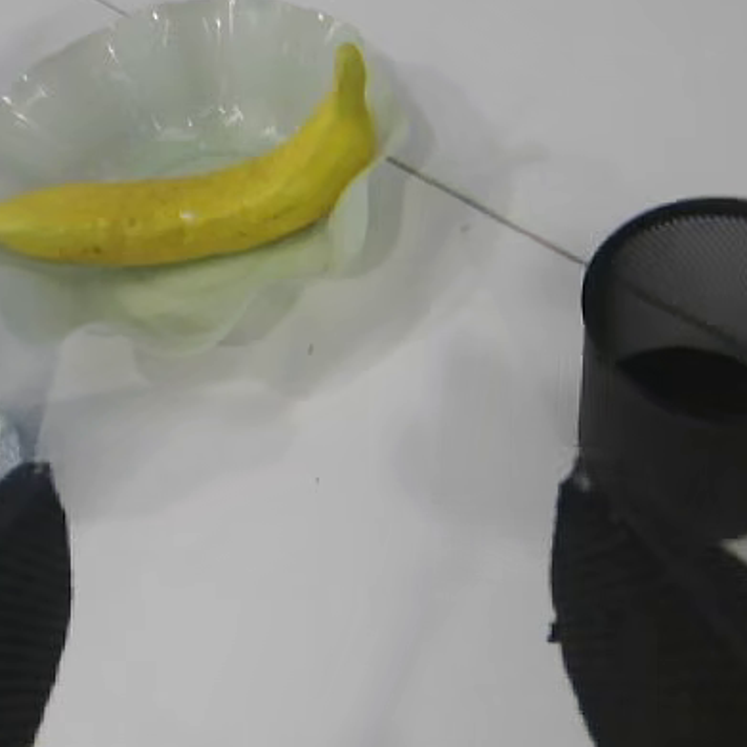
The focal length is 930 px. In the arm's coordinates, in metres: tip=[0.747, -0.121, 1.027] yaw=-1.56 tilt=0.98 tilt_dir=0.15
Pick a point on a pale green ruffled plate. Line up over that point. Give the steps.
Pale green ruffled plate: at (176, 42)
Spot straight below the gripper: (442, 714)
Error right in the picture ≈ -0.112 m
Error up in the picture ≈ 0.336 m
Picture right, in the arm's axes = (cos(yaw), sin(yaw)) = (cos(-1.56), sin(-1.56)) = (0.011, -1.000)
Picture up, in the arm's axes = (-sin(yaw), cos(yaw)) = (1.000, 0.011)
Move = error right × picture right + error up × picture up = -0.112 × (0.011, -1.000) + 0.336 × (1.000, 0.011) = (0.335, 0.116) m
Goal = tip + move = (0.747, -0.121) + (0.335, 0.116) = (1.082, -0.005) m
Distance to move = √(0.335² + 0.116²) = 0.355 m
Lined up already (within 0.02 m)? 0.355 ≥ 0.02, so no
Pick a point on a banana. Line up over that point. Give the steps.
Banana: at (186, 201)
Spot straight below the gripper: (442, 714)
Error right in the picture ≈ -0.099 m
Error up in the picture ≈ 0.222 m
Picture right, in the arm's axes = (cos(yaw), sin(yaw)) = (cos(-1.56), sin(-1.56)) = (0.011, -1.000)
Picture up, in the arm's axes = (-sin(yaw), cos(yaw)) = (1.000, 0.011)
Move = error right × picture right + error up × picture up = -0.099 × (0.011, -1.000) + 0.222 × (1.000, 0.011) = (0.221, 0.101) m
Goal = tip + move = (0.747, -0.121) + (0.221, 0.101) = (0.968, -0.020) m
Distance to move = √(0.221² + 0.101²) = 0.243 m
Lined up already (within 0.02 m)? 0.243 ≥ 0.02, so no
